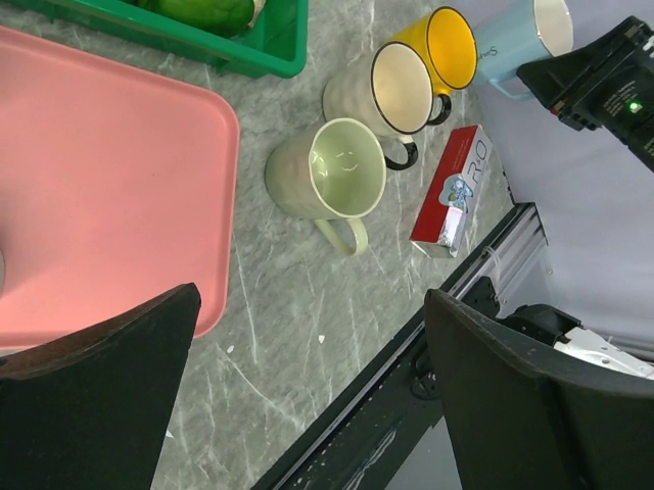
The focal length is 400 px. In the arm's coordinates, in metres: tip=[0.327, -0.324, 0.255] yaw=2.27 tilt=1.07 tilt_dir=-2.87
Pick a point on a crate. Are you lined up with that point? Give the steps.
Crate: at (267, 41)
Going straight down, the gripper lands at: (153, 275)
Error right in the image ≈ 0.092 m
Error up in the image ≈ 0.227 m
Image right, in the arm's axes = (cos(yaw), sin(yaw)) = (cos(2.27), sin(2.27)) = (-0.644, 0.765)
Image up, in the arm's axes = (-sin(yaw), cos(yaw)) = (-0.765, -0.644)
Move = error right × image right + error up × image up = 0.092 × (-0.644, 0.765) + 0.227 × (-0.765, -0.644) = (-0.233, -0.076) m
Goal = tip + move = (0.327, -0.324) + (-0.233, -0.076) = (0.094, -0.400) m
Distance to move = √((-0.233)² + (-0.076)²) = 0.245 m
Lined up (within 0.02 m)? 0.245 ≥ 0.02, so no
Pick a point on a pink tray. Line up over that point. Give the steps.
Pink tray: at (119, 153)
Going straight down, the gripper lands at: (153, 275)
Error right in the image ≈ -0.031 m
Error up in the image ≈ 0.098 m
Image right, in the arm's axes = (cos(yaw), sin(yaw)) = (cos(2.27), sin(2.27)) = (-0.644, 0.765)
Image up, in the arm's axes = (-sin(yaw), cos(yaw)) = (-0.765, -0.644)
Move = error right × image right + error up × image up = -0.031 × (-0.644, 0.765) + 0.098 × (-0.765, -0.644) = (-0.055, -0.087) m
Goal = tip + move = (0.327, -0.324) + (-0.055, -0.087) = (0.272, -0.411) m
Distance to move = √((-0.055)² + (-0.087)²) = 0.103 m
Lined up before the move (within 0.02 m)? 0.103 ≥ 0.02, so no
